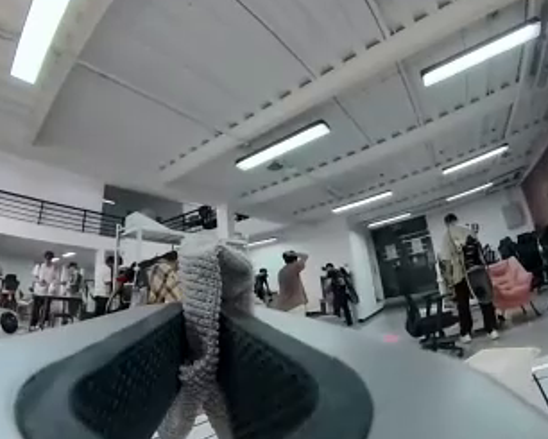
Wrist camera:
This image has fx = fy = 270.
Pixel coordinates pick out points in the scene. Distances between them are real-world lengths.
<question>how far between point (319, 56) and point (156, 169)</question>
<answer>2.87 metres</answer>
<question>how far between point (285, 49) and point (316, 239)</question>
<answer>4.39 metres</answer>
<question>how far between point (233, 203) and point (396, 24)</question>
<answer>3.96 metres</answer>
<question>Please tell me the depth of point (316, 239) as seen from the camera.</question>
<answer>5.98 metres</answer>
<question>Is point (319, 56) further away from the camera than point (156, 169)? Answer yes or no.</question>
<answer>No</answer>
